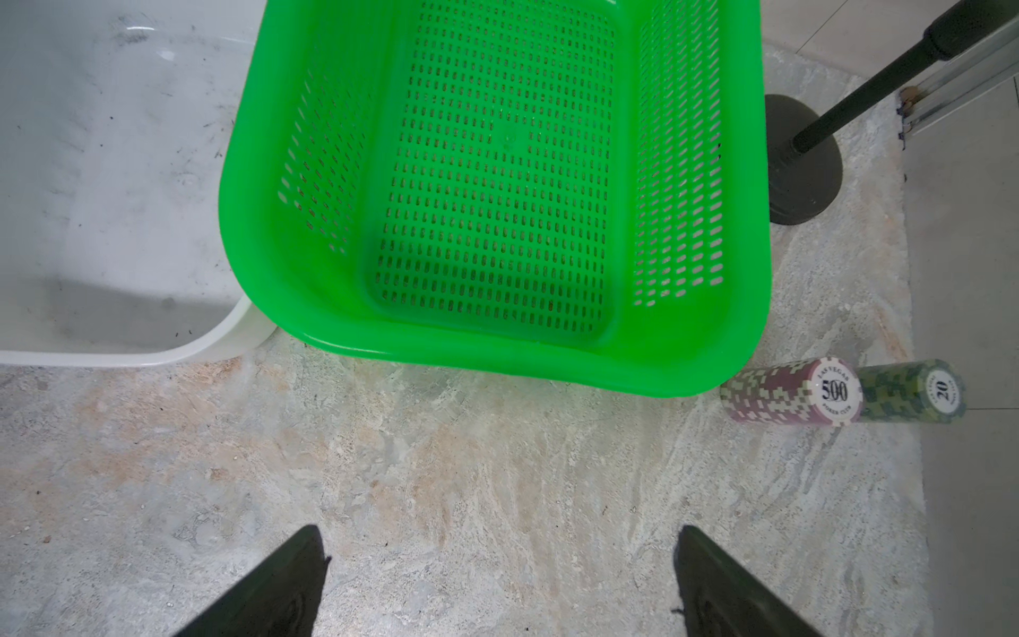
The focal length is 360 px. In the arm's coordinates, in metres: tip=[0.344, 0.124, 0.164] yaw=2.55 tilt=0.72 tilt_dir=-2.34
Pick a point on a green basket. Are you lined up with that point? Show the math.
Green basket: at (497, 353)
Where the gripper would land, going straight down: (460, 476)
Error right in the image ≈ 0.009 m
Error up in the image ≈ 0.058 m
Image right, in the arm's axes = (cos(yaw), sin(yaw)) = (cos(2.55), sin(2.55)) = (-0.830, 0.558)
Image up, in the arm's axes = (-sin(yaw), cos(yaw)) = (-0.558, -0.830)
Move = error right × image right + error up × image up = 0.009 × (-0.830, 0.558) + 0.058 × (-0.558, -0.830) = (-0.040, -0.043) m
New position = tip + move = (0.344, 0.124) + (-0.040, -0.043) = (0.304, 0.081) m
Length of the move = √((-0.040)² + (-0.043)²) = 0.059 m
Lined up (within 0.02 m)? 0.059 ≥ 0.02, so no
